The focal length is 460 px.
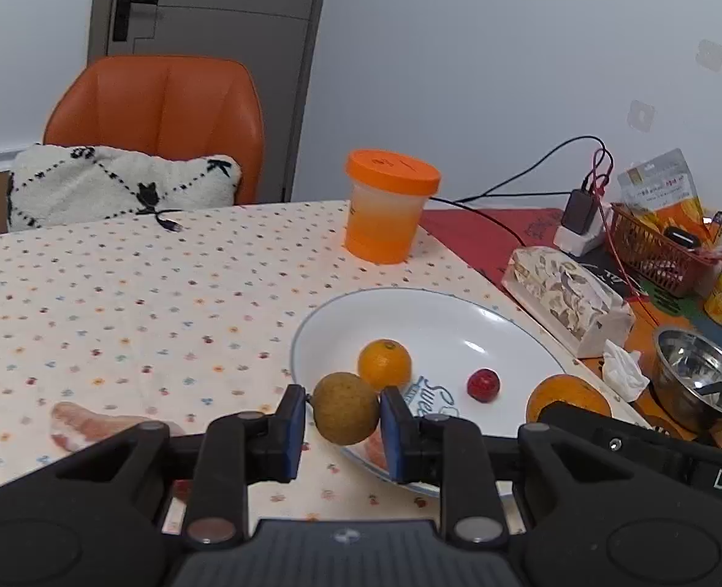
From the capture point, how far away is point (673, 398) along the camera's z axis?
0.347 meters

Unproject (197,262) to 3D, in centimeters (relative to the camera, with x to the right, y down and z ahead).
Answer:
(-16.2, -3.0, 43.1)

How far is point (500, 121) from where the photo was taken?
1.032 meters

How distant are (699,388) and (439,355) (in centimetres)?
30.5

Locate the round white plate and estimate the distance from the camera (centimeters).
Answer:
[509,323], 37.0 centimeters

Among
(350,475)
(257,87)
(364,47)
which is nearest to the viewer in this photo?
(350,475)

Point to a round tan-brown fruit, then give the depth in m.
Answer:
[346, 407], 0.145 m

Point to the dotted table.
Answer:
[117,295]

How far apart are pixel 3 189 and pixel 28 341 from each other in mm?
1370

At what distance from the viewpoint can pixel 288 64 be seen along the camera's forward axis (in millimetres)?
1655

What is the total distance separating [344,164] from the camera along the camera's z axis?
162.2 centimetres

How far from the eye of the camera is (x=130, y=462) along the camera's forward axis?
0.250 ft

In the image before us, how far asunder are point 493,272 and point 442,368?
229 millimetres

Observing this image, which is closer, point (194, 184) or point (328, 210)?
point (328, 210)

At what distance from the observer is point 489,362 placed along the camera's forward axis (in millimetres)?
362

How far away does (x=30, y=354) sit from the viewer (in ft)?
0.899

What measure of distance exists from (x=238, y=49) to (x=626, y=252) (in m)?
1.491

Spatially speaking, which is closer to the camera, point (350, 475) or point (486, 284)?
point (350, 475)

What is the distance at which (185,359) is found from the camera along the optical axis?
315 mm

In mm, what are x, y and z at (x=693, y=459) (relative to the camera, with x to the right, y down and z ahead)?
(99, 49, 103)
